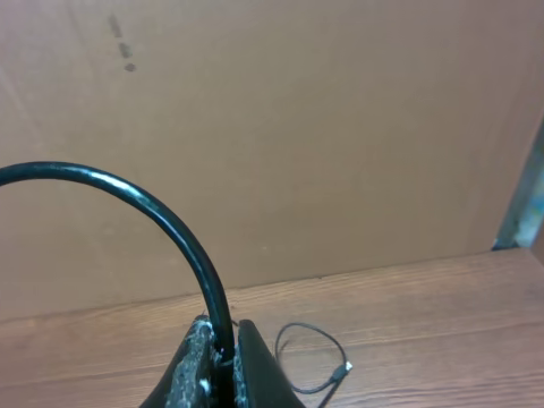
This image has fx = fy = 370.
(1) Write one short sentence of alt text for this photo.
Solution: A thin dark cord lies looped on a wooden surface in front of a plain brown panel, with a black cable curving across the foreground.
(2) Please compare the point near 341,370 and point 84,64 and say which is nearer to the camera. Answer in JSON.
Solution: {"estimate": "point 84,64"}
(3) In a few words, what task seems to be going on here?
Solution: Possibly reaching for a thin looped cord.
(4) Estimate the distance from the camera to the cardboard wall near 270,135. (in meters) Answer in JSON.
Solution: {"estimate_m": 0.609}
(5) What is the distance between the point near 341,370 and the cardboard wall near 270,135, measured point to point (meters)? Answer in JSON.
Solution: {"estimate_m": 0.429}
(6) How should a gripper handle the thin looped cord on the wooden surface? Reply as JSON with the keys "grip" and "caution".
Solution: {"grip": "close gently on the thin cord where it stands clear of the gripper", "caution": "avoid pulling hard, since the other end of the cord may be attached to something"}
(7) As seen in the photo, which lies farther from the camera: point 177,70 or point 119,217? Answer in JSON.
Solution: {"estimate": "point 119,217"}
